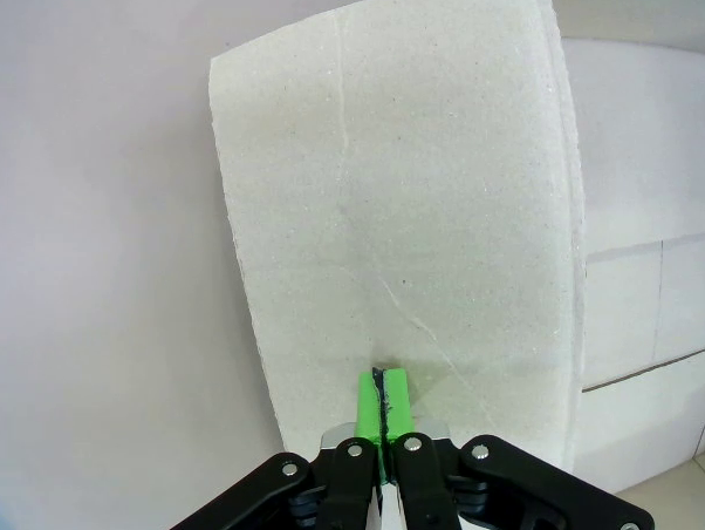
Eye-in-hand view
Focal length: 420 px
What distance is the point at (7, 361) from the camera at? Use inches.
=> 9.1 in.
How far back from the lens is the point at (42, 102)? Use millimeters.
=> 193 mm.
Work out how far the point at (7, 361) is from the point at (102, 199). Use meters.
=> 0.156 m.
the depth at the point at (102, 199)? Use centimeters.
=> 20.9 cm.
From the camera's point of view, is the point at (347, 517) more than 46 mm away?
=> Yes.
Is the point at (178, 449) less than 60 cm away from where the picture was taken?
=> Yes.
